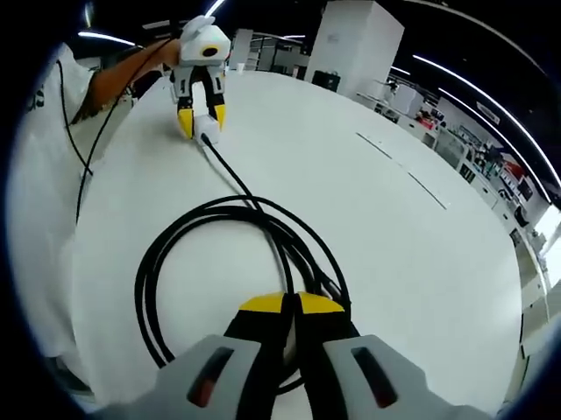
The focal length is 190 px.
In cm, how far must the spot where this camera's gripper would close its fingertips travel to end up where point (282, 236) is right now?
5.1

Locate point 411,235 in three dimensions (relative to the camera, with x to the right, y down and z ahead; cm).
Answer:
(16.0, 3.0, 20.7)

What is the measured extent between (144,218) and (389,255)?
0.258 m

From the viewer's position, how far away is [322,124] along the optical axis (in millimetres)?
426

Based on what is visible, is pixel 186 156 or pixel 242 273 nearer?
pixel 242 273

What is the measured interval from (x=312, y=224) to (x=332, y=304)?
0.332 feet

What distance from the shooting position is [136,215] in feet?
0.460

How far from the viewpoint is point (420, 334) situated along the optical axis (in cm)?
11.5

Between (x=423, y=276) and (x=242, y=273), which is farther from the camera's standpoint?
(x=423, y=276)

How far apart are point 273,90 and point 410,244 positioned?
78.8 cm

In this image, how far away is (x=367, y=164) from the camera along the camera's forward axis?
1.046ft

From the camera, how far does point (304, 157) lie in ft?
0.905

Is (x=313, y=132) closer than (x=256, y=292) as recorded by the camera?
No

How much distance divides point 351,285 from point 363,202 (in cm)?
12.2

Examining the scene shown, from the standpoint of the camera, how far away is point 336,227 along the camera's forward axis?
0.621 ft

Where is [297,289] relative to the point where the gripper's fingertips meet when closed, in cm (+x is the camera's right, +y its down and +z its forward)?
(-0.6, 0.4, 0.8)

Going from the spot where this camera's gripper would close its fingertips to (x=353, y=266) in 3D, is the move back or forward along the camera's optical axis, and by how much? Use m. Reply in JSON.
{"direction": "forward", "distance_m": 0.032}

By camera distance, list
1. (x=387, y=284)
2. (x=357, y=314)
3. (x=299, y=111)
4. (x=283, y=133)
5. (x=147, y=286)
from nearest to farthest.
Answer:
(x=147, y=286), (x=357, y=314), (x=387, y=284), (x=283, y=133), (x=299, y=111)

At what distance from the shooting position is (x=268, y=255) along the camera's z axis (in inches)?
5.91

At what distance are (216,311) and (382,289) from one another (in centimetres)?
14.3

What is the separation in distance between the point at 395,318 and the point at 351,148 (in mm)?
325

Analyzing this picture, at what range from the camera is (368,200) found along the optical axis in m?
0.236

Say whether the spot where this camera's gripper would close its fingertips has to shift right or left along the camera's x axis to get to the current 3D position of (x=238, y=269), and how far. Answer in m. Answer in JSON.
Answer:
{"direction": "left", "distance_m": 0.052}

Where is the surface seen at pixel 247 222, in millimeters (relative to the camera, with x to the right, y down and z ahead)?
(-40, 9, 169)

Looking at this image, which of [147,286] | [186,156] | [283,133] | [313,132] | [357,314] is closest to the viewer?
[147,286]

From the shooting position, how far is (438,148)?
1441 mm

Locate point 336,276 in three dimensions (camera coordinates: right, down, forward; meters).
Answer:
(0.038, 0.054, 0.148)
